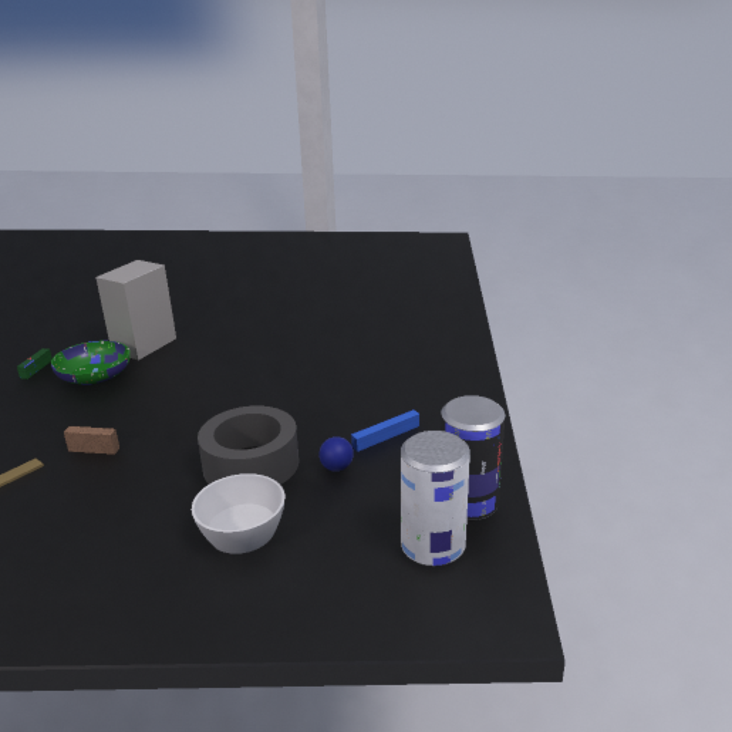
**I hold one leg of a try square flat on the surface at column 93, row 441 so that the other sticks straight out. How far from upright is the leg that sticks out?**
around 89 degrees

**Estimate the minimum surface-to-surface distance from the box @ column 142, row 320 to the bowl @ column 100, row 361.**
around 0.8 centimetres

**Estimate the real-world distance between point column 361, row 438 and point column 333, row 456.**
around 6.3 centimetres

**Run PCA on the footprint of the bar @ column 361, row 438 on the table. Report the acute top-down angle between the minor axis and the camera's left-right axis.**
around 57 degrees

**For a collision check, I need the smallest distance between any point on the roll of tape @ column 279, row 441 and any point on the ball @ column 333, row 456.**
around 2.7 centimetres

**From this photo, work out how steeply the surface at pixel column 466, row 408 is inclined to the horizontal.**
around 0 degrees

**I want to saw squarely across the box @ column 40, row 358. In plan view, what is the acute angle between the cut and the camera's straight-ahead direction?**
around 76 degrees

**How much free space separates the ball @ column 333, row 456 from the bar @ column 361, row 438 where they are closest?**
around 1.9 centimetres

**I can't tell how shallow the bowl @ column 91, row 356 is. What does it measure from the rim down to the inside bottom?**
around 2.6 centimetres

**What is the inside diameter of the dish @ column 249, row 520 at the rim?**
around 8.7 centimetres

